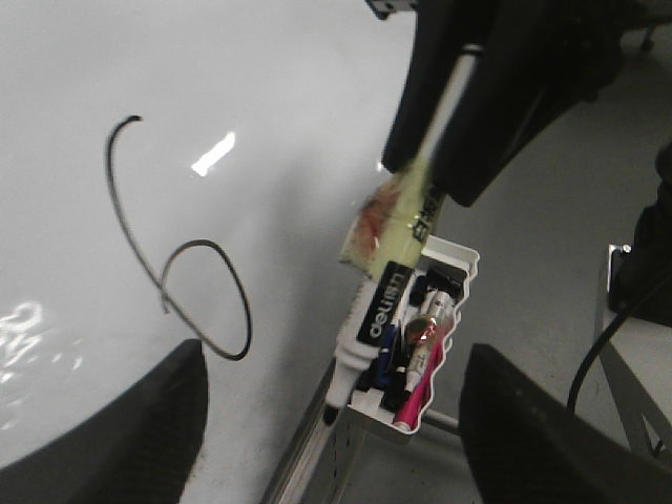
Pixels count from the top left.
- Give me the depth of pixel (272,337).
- I'd say 24.9 cm.
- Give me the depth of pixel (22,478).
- I'd say 6.3 cm.
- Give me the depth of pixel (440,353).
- I'd say 48.5 cm.
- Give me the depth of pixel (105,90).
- I'd say 22.4 cm.
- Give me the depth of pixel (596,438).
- I'd say 7.8 cm.
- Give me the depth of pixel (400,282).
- I'd say 17.1 cm.
